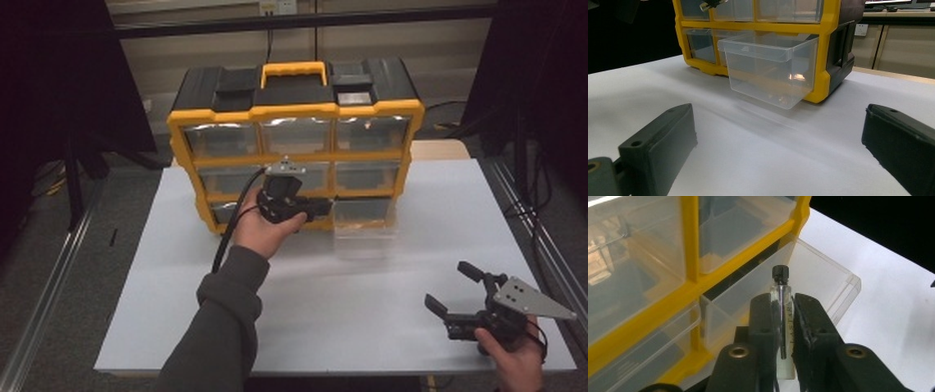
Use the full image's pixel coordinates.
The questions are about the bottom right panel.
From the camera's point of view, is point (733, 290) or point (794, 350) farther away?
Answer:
point (733, 290)
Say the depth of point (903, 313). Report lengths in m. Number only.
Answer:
0.349
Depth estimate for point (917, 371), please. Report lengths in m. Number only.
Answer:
0.291
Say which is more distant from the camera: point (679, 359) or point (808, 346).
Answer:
point (679, 359)
